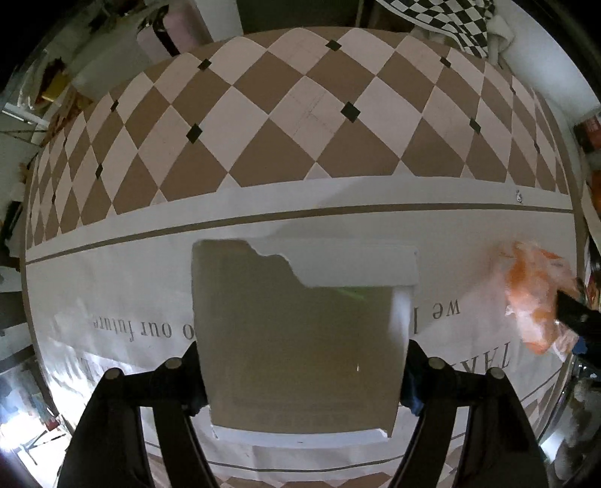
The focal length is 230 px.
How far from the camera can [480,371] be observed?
0.464 ft

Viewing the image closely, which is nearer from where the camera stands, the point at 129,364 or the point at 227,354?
the point at 227,354

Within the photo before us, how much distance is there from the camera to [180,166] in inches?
6.20

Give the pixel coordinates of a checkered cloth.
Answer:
(450,18)

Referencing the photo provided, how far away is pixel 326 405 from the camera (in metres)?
0.069

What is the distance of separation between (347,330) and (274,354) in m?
0.025

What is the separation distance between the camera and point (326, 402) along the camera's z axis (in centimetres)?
6.9

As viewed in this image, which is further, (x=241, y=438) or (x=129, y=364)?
(x=129, y=364)

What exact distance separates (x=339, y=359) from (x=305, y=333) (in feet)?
0.050

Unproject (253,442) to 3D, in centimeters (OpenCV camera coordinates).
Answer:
(-1.9, 7.7, 6.8)

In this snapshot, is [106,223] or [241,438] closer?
[241,438]

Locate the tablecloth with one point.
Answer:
(338, 225)

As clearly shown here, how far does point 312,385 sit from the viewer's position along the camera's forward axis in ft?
0.229

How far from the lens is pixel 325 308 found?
0.237ft

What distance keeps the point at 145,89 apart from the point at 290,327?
278 mm

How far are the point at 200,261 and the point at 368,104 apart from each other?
6.63 inches

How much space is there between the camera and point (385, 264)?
0.072m

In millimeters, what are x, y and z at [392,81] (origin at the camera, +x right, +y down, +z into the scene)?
(81, -150, 148)

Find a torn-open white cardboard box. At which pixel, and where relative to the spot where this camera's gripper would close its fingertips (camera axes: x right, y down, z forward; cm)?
[300,338], offset (0.0, -0.7, -5.9)

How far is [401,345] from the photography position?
7.1 centimetres
